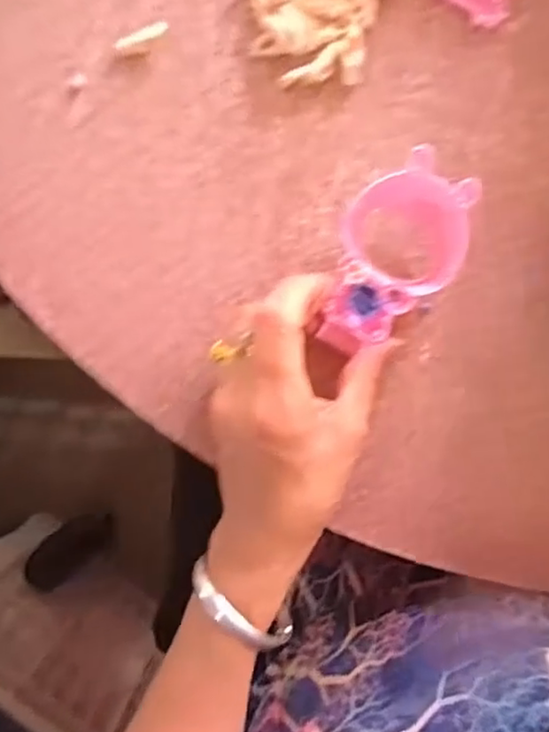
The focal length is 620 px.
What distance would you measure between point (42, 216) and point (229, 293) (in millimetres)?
102

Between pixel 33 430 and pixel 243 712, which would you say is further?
pixel 33 430

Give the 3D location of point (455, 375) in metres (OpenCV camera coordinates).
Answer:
(0.105, 0.006, 0.334)

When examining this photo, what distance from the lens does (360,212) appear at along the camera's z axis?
0.994ft

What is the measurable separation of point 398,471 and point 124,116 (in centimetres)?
23.6

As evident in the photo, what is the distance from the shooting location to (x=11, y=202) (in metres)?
0.341

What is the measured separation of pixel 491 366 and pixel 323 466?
0.399 ft

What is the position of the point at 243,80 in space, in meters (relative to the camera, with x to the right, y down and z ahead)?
(-0.011, -0.149, 0.338)

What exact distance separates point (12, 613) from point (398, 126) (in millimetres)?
769

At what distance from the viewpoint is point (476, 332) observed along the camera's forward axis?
0.335 m

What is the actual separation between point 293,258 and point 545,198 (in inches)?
5.78

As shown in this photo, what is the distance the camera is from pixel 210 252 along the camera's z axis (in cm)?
33.6

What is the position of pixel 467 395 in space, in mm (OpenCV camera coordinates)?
(111, 17, 333)

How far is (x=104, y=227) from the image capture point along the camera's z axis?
341 millimetres

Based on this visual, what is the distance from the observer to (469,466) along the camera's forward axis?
1.090ft

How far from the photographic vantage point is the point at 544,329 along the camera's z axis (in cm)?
33.4

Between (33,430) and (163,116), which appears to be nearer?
(163,116)

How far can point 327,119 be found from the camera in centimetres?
33.5

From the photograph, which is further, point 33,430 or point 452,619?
point 33,430

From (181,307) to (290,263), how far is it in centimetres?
6.2

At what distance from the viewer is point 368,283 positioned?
31.4 cm
